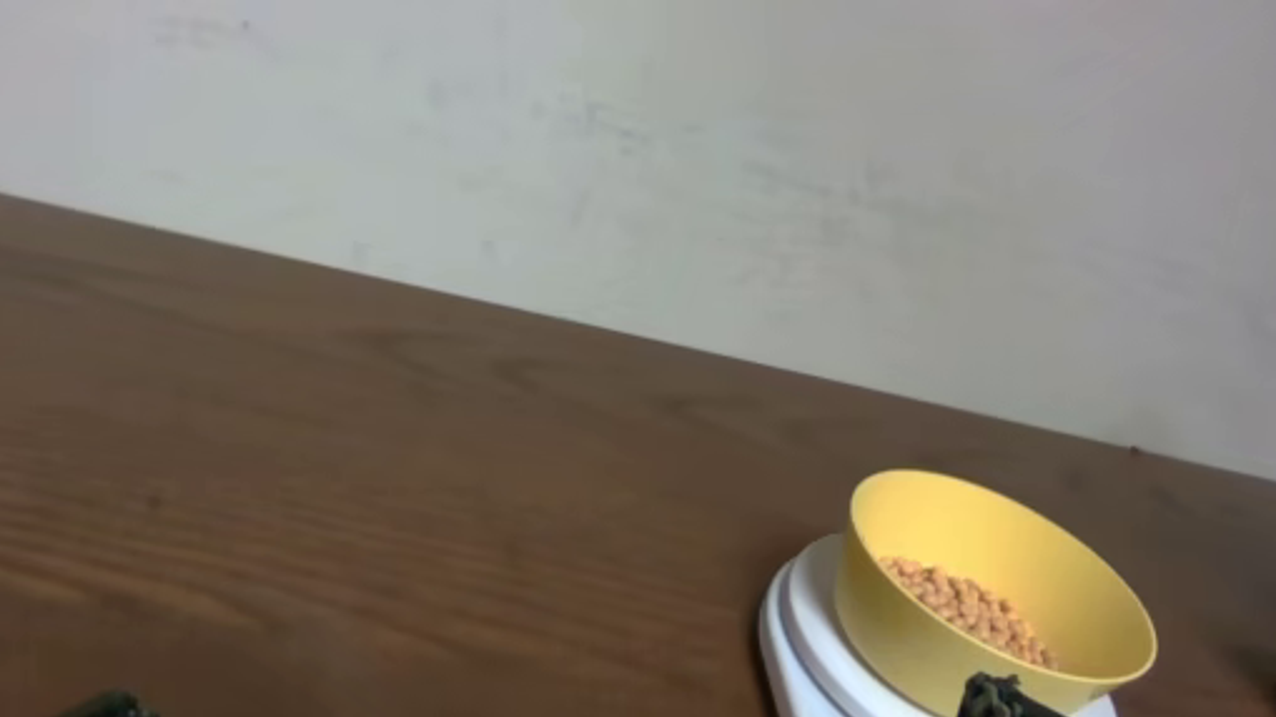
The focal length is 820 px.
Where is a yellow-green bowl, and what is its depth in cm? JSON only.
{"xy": [938, 522], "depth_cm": 37.1}
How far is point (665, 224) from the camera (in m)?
0.589
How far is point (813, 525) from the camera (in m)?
0.467
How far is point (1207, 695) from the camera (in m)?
0.431
